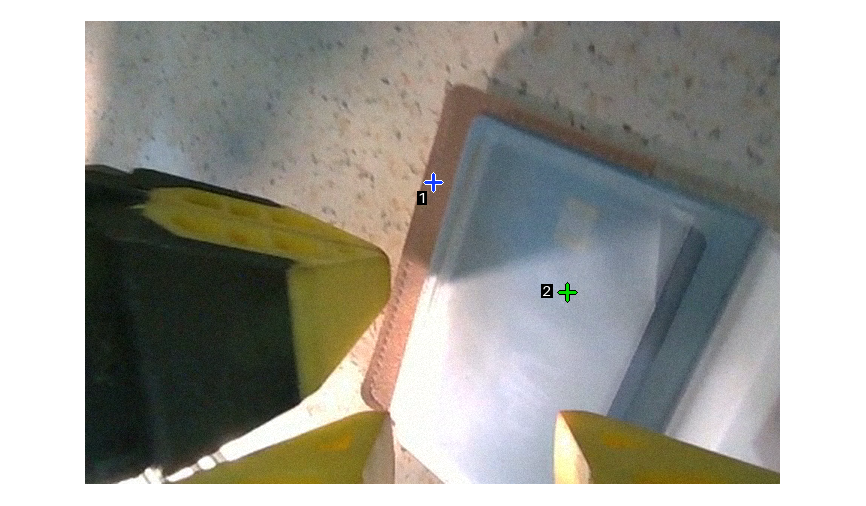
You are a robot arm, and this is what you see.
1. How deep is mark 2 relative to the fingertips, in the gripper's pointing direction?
around 4.2 centimeters
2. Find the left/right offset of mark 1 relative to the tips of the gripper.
left 1.1 centimeters
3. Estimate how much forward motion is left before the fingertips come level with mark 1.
around 8.5 centimeters
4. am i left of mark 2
yep
